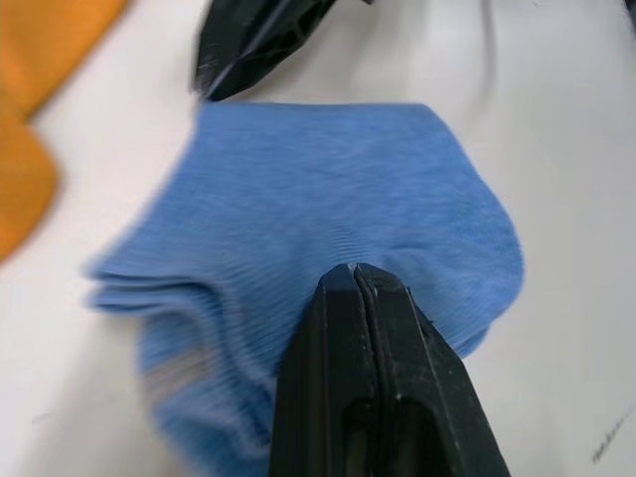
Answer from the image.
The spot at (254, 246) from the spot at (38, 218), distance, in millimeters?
~77 millimeters
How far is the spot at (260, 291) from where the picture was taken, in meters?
~0.086 meters
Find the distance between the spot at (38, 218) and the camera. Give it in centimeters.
~12.1 centimeters
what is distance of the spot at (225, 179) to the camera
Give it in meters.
~0.109 meters
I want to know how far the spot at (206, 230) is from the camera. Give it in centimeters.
~9.6 centimeters
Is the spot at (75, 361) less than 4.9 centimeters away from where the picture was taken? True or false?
false
